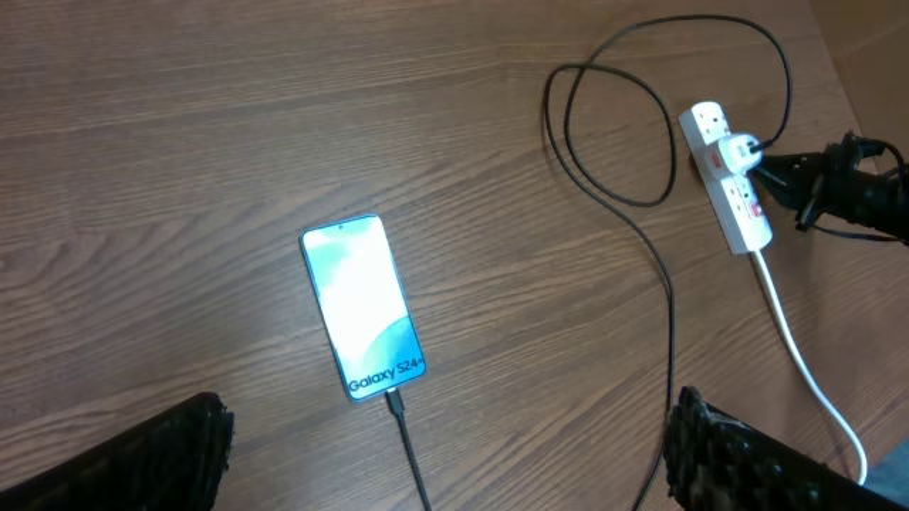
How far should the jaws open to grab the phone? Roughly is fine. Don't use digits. Seven centimetres.
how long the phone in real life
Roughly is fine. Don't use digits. Sixteen centimetres.
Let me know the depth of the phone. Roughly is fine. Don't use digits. Forty-two centimetres.
